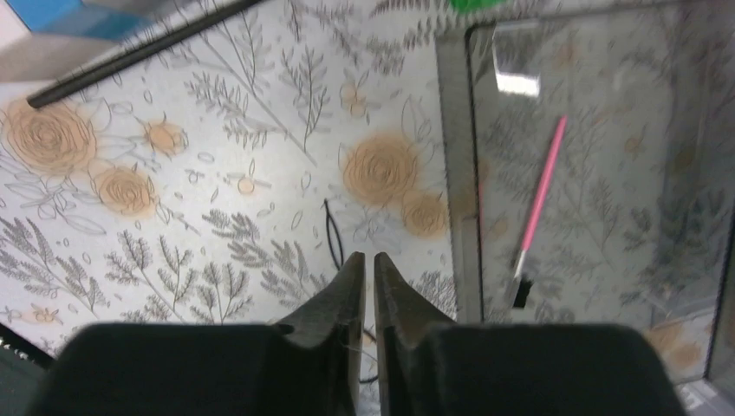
1. If a detector's box for the pink pencil at <511, 292> landed squarely on the thin black pencil at <69, 86>, is the box displaced to the left or right of where it belongs?
a) left
b) right
a
2. Pick the item nearer the photo's right edge: the pink pencil at <511, 292> or the thin black pencil at <69, 86>?
a) the pink pencil
b) the thin black pencil
a
3. Suppose a laser rangefinder on the camera measures both. Which reflection returns later, the pink pencil at <511, 292> or the thin black pencil at <69, 86>?
a) the pink pencil
b) the thin black pencil
a
